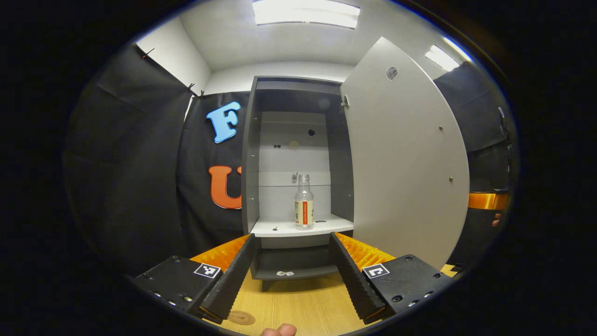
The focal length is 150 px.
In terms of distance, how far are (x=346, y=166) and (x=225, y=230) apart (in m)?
0.79

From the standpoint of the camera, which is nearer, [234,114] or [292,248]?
[292,248]

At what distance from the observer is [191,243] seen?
0.71m

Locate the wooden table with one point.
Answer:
(303,303)

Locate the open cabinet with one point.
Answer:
(250, 154)

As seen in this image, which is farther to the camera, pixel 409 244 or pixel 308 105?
pixel 308 105

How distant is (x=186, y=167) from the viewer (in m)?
0.78

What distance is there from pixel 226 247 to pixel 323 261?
52.5cm

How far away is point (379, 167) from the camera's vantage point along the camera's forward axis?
0.34 meters

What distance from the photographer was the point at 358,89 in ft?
1.29

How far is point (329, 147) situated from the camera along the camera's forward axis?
0.72 m

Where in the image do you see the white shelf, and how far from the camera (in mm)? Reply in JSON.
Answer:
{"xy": [322, 227], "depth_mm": 447}

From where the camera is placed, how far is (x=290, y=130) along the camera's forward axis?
71.9 cm

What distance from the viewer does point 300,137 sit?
2.367 ft

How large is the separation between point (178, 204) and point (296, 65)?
2.02 metres

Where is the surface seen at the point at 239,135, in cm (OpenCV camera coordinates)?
(-38.4, -25.1, 90.9)

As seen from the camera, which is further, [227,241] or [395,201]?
[227,241]

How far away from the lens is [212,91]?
4.431ft

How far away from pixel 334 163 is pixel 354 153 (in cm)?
18.5

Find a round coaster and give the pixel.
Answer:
(241, 318)

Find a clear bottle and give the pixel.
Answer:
[303,207]

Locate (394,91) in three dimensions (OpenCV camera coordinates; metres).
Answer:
(0.229, -0.207, 0.253)
